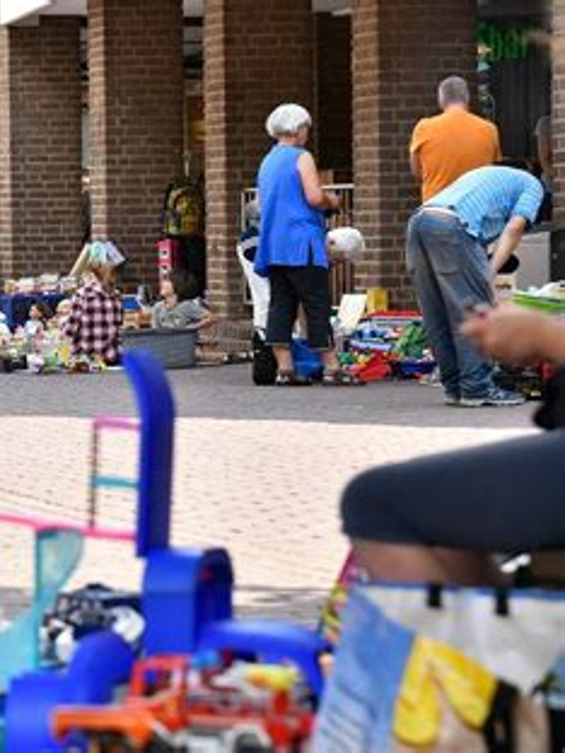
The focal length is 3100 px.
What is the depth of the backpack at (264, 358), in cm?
2109.4
